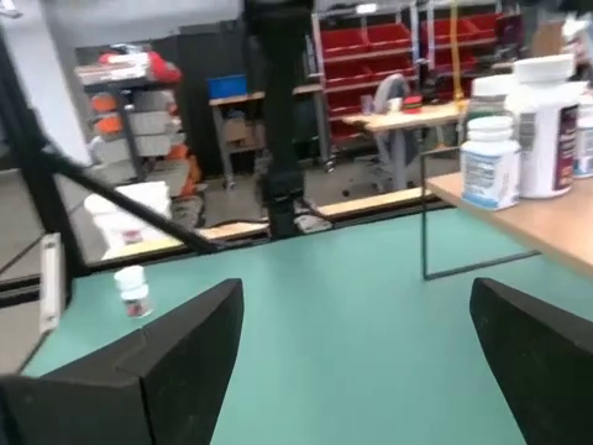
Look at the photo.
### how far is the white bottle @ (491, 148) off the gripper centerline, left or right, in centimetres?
right 15

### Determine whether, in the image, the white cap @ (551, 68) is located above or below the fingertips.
above

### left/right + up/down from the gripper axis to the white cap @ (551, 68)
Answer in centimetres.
right 20 / up 6

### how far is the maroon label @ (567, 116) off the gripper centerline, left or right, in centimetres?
right 22

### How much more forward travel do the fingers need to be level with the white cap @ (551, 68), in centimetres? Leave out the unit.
29

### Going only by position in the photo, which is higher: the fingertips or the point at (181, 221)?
the point at (181, 221)

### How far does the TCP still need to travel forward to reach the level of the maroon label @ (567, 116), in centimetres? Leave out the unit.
28

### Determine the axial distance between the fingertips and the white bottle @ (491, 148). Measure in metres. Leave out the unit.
0.27

